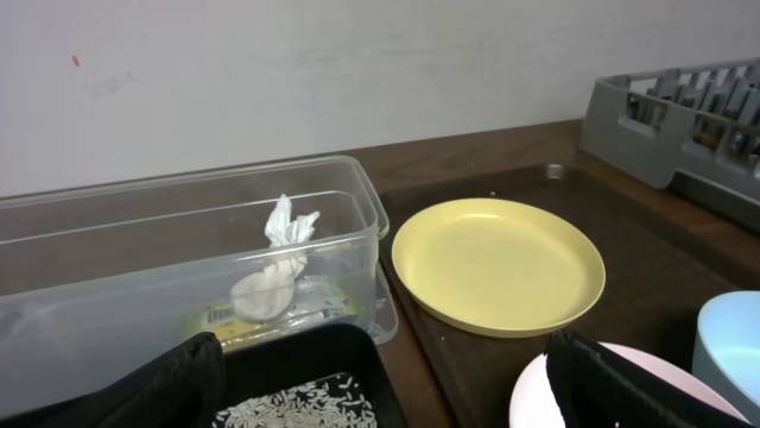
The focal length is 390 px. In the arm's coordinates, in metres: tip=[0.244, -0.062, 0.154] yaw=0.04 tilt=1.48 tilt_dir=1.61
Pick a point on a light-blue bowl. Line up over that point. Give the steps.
Light-blue bowl: pixel (727, 346)
Where the gripper would land: below the image
Offset right in the image ≈ 0.234 m
Offset up in the image ≈ 0.114 m
Image right, in the arm's axes = (cos(yaw), sin(yaw)) = (cos(0.04), sin(0.04)) = (0.999, 0.040)
Image up, in the arm's axes = (-sin(yaw), cos(yaw)) = (-0.040, 0.999)
Move = offset right × image right + offset up × image up = 0.234 × (0.999, 0.040) + 0.114 × (-0.040, 0.999) = (0.229, 0.123) m
New position = tip + move = (0.244, -0.062) + (0.229, 0.123) = (0.473, 0.061) m
Distance to move = √(0.229² + 0.123²) = 0.260 m
Already lined up (within 0.02 m)? 0.260 ≥ 0.02, so no
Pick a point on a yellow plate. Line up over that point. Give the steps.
Yellow plate: pixel (500, 268)
Where the gripper would land: below the image
Offset right in the image ≈ 0.107 m
Offset up in the image ≈ 0.217 m
Image right, in the arm's axes = (cos(yaw), sin(yaw)) = (cos(0.04), sin(0.04)) = (0.999, 0.040)
Image up, in the arm's axes = (-sin(yaw), cos(yaw)) = (-0.040, 0.999)
Move = offset right × image right + offset up × image up = 0.107 × (0.999, 0.040) + 0.217 × (-0.040, 0.999) = (0.098, 0.221) m
New position = tip + move = (0.244, -0.062) + (0.098, 0.221) = (0.342, 0.159) m
Distance to move = √(0.098² + 0.221²) = 0.242 m
Already lined up (within 0.02 m)? 0.242 ≥ 0.02, so no
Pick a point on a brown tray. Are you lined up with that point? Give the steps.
Brown tray: pixel (663, 265)
Where the gripper would land: below the image
Offset right in the image ≈ 0.258 m
Offset up in the image ≈ 0.216 m
Image right, in the arm's axes = (cos(yaw), sin(yaw)) = (cos(0.04), sin(0.04)) = (0.999, 0.040)
Image up, in the arm's axes = (-sin(yaw), cos(yaw)) = (-0.040, 0.999)
Move = offset right × image right + offset up × image up = 0.258 × (0.999, 0.040) + 0.216 × (-0.040, 0.999) = (0.249, 0.226) m
New position = tip + move = (0.244, -0.062) + (0.249, 0.226) = (0.493, 0.164) m
Distance to move = √(0.249² + 0.226²) = 0.336 m
Lined up (within 0.02 m)? 0.336 ≥ 0.02, so no
